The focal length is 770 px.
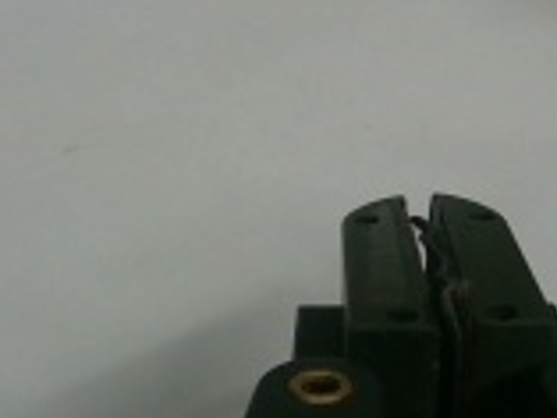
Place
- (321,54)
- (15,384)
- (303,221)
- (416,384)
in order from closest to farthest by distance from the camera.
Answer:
(416,384) < (15,384) < (303,221) < (321,54)

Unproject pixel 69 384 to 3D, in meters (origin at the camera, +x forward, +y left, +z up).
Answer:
(0.159, 0.042, -0.036)

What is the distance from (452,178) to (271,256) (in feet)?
0.16

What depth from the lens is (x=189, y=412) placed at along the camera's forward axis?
15.6 centimetres

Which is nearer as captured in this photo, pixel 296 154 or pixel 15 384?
pixel 15 384

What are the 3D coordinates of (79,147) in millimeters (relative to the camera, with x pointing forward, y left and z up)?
(193, 48, 15)

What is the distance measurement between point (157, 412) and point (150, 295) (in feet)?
0.09

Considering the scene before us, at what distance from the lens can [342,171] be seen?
189 mm

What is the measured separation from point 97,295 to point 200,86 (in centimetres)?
6.4

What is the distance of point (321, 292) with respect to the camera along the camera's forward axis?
0.17m

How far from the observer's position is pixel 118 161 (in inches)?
7.50

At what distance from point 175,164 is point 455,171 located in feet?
0.23

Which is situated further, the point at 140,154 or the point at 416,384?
the point at 140,154

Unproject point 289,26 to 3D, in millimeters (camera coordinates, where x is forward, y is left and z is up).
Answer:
(216, -3, 50)

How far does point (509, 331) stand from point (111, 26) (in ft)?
0.55

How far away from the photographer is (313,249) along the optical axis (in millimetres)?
176

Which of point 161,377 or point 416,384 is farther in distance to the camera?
point 161,377

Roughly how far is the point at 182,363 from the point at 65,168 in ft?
0.19

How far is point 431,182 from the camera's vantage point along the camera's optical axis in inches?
7.38

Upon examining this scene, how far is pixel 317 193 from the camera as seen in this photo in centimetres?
18.5

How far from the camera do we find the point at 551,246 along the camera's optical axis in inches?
6.95

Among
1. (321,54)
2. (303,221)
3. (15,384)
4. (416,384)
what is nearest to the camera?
(416,384)

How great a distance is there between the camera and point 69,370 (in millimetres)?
161
